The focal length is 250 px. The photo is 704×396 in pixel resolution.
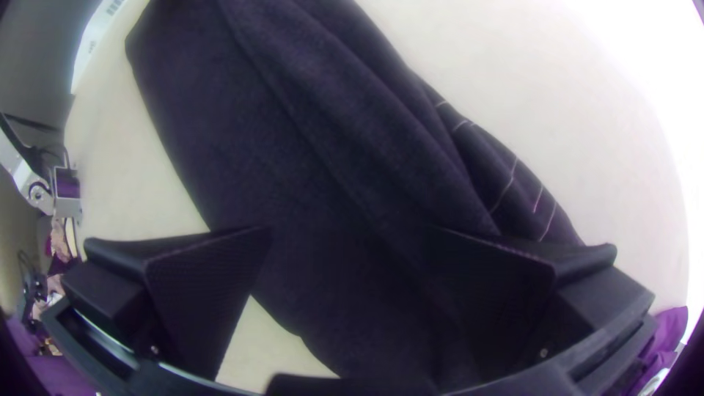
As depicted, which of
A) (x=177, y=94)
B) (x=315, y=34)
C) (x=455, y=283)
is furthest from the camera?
(x=177, y=94)

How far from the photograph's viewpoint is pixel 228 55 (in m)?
0.157

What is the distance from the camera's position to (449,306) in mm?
110

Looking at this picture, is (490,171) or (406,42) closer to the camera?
(490,171)

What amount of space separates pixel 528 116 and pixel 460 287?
11.6 centimetres

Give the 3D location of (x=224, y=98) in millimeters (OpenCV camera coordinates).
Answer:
(-88, -48, 153)

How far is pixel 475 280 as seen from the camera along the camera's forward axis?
6.9 cm

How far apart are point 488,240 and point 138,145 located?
291 mm

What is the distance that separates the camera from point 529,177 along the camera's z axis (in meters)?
0.110

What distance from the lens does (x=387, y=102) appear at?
116 millimetres

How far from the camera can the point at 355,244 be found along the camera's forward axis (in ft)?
0.415

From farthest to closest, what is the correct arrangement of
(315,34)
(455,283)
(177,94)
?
(177,94) → (315,34) → (455,283)

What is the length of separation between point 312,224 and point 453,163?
0.078 meters

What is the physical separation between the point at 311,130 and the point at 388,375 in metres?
0.153

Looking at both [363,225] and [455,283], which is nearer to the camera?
[455,283]

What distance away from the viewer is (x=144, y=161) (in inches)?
7.26

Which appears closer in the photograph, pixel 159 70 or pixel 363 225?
pixel 363 225

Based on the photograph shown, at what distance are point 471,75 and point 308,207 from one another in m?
0.126

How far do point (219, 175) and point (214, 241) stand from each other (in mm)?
95

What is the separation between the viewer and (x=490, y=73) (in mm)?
135

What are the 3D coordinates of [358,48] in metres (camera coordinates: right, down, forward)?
(0.003, -0.065, 0.126)

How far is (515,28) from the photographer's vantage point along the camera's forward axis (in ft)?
0.439

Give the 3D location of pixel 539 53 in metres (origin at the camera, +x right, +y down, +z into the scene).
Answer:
(0.133, -0.082, 0.129)
